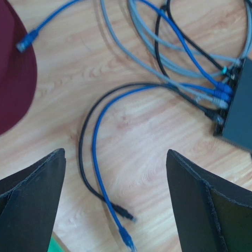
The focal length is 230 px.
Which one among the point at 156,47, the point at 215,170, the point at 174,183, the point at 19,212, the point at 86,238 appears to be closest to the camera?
the point at 19,212

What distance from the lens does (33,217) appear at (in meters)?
0.090

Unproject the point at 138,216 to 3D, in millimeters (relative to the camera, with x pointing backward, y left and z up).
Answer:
(-397, -21, -159)

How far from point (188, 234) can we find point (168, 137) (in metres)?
0.324

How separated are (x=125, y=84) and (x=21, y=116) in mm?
183

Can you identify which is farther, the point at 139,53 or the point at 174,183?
the point at 139,53

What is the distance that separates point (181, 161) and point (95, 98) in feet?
0.958

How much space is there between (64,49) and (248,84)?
340 millimetres

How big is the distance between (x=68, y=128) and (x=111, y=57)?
0.148 metres

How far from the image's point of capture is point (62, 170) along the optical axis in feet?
0.454

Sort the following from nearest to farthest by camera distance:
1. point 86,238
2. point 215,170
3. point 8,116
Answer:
point 8,116
point 86,238
point 215,170

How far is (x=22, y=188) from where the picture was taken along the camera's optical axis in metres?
0.081

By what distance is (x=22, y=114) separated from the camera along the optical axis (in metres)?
0.358

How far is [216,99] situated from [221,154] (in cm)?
11.2

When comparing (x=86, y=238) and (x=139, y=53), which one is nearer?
(x=86, y=238)

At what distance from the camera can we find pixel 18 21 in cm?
36.6

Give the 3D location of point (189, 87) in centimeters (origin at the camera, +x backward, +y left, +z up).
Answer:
(-43.6, -11.9, 7.2)

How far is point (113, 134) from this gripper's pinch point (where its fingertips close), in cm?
24.7

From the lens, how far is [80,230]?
0.370m

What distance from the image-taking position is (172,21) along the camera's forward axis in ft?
1.430

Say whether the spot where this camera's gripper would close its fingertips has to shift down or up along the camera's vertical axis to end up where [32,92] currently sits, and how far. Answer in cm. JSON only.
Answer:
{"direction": "up", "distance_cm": 7.5}

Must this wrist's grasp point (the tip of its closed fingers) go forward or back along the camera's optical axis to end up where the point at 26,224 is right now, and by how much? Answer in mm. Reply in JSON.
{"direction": "back", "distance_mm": 66}

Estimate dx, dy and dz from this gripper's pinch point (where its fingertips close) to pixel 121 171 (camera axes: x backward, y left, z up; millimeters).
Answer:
(-246, 2, -59)

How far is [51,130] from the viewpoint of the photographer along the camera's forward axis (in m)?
0.370

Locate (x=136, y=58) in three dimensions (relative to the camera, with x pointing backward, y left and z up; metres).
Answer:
(-0.383, -0.018, 0.113)

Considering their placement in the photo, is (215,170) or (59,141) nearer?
(59,141)

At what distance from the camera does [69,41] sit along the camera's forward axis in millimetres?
387
